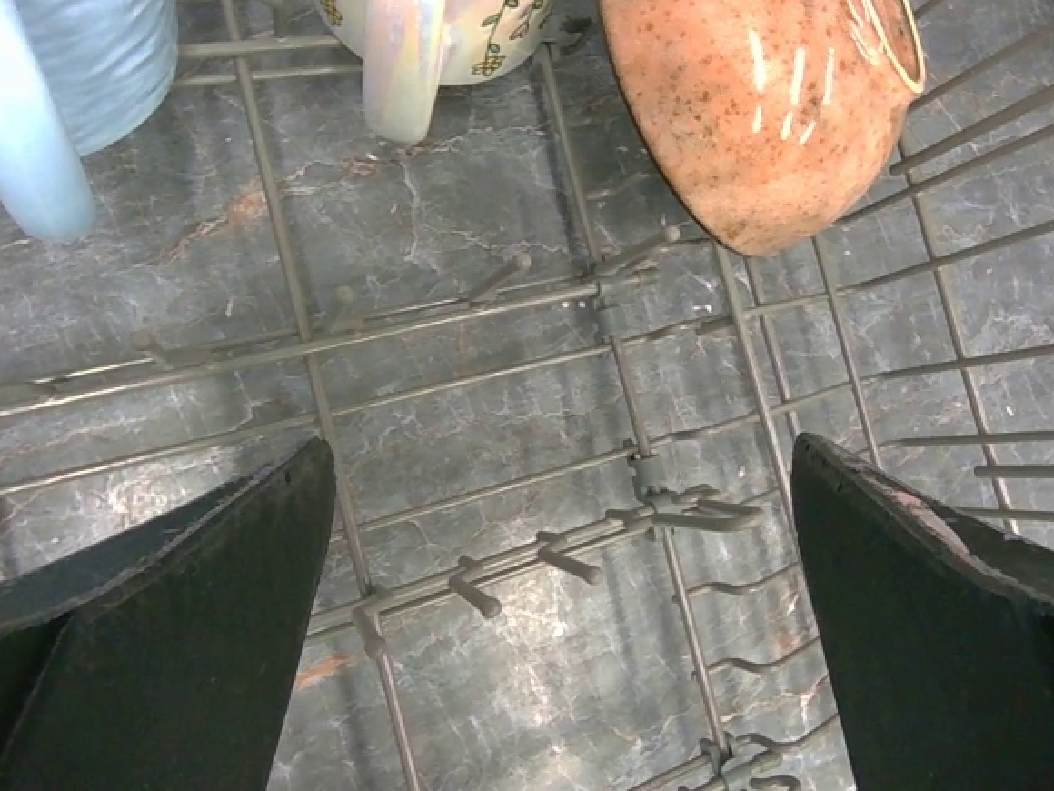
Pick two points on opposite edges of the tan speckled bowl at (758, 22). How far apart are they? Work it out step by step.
True span ≈ 9.3 cm
Edges: (622, 87), (920, 87)
Span in pixels = 920 - 622 = 298 px
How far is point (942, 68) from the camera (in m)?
0.42
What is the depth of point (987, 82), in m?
0.43
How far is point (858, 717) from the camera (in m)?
0.12
